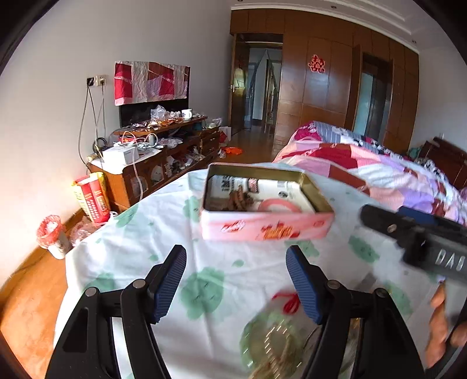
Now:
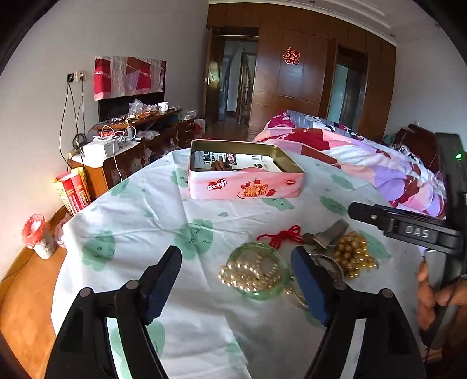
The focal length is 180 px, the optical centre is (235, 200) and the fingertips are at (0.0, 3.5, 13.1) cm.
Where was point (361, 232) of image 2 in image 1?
[387, 282]
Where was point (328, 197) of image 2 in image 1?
[357, 237]
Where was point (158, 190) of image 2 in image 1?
[168, 225]
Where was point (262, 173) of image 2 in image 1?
[287, 215]
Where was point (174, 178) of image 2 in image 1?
[186, 210]
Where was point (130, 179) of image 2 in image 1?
[138, 206]
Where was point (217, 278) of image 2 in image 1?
[222, 345]
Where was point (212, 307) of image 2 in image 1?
[212, 374]
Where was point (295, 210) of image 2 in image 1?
[320, 256]
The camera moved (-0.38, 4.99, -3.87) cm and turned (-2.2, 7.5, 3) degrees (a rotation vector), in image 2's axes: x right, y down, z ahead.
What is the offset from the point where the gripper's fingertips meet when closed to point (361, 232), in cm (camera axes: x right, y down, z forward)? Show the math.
Match in image 1: (387, 282)
Lens distortion: too large to triangulate
Depth ≈ 24.0 cm
Right of the camera ≈ 20.8 cm
Down from the camera ≈ 5.2 cm
Offset = (right, down, depth) − fingertips = (20.8, 5.2, 24.0) − (0.0, 3.5, 13.1) = (20.8, 1.7, 10.9) cm
Between the fingers? no
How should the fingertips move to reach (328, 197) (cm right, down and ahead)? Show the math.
Match in image 1: (357, 237)
Lens distortion: too large to triangulate
Depth ≈ 32.1 cm
Right of the camera ≈ 18.3 cm
Down from the camera ≈ -0.7 cm
Offset = (right, down, depth) − fingertips = (18.3, -0.7, 32.1) − (0.0, 3.5, 13.1) = (18.3, -4.2, 19.0) cm
Between the fingers? no
